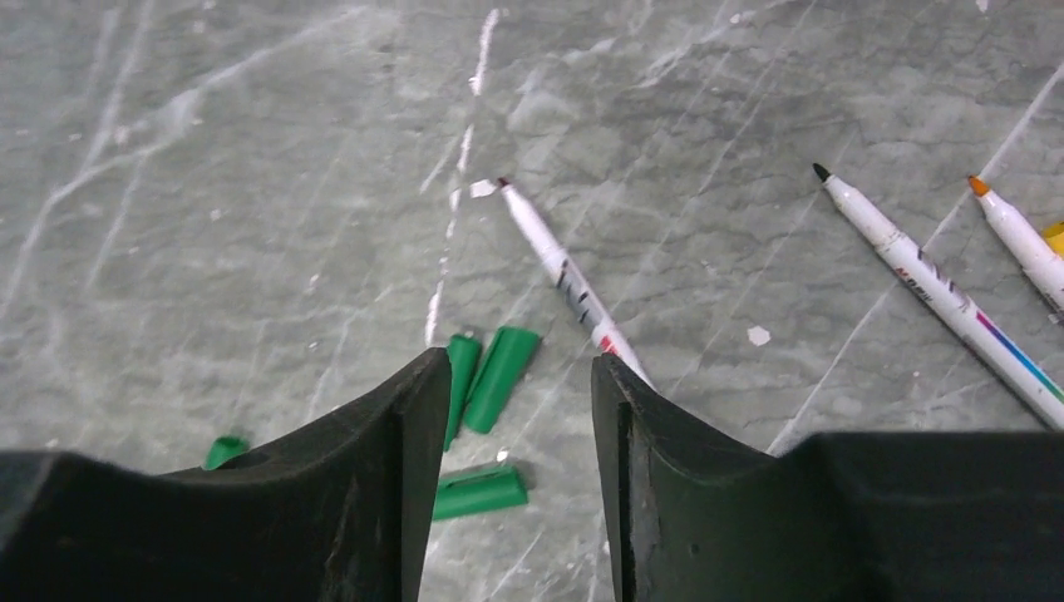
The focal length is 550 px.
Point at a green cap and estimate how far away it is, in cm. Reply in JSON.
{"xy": [515, 341], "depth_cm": 19.4}
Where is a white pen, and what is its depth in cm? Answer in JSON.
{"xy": [951, 304], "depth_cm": 17.7}
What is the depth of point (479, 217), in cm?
20.0
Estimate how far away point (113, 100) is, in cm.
21.1
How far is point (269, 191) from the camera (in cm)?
20.7
